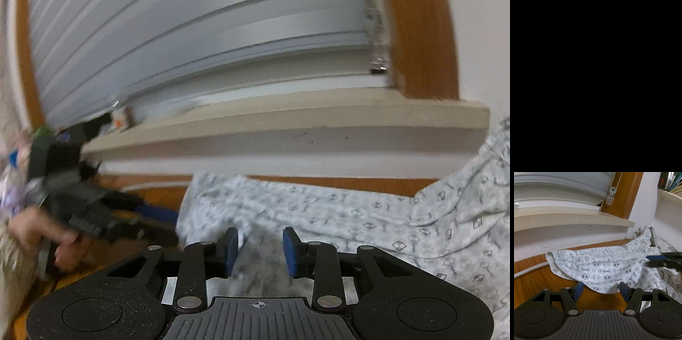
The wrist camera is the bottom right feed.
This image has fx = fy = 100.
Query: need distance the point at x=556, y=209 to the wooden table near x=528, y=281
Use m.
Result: 0.171
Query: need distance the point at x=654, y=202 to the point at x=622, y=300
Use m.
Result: 0.821
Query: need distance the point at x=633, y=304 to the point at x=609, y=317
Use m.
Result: 0.027
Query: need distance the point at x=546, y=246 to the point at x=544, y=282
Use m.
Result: 0.105
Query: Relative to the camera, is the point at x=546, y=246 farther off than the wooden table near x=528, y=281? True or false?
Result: True
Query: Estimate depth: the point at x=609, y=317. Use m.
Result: 0.052
